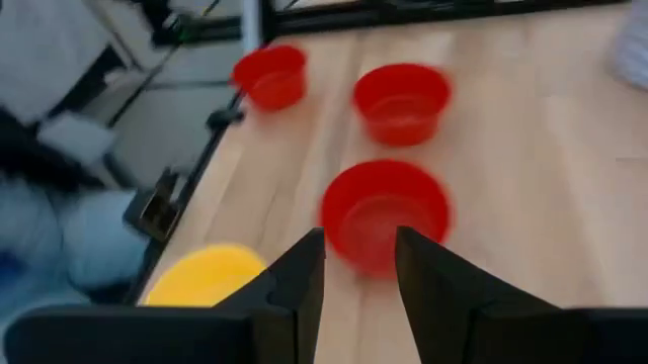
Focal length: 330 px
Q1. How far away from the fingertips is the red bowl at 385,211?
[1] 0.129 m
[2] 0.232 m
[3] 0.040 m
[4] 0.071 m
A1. 2

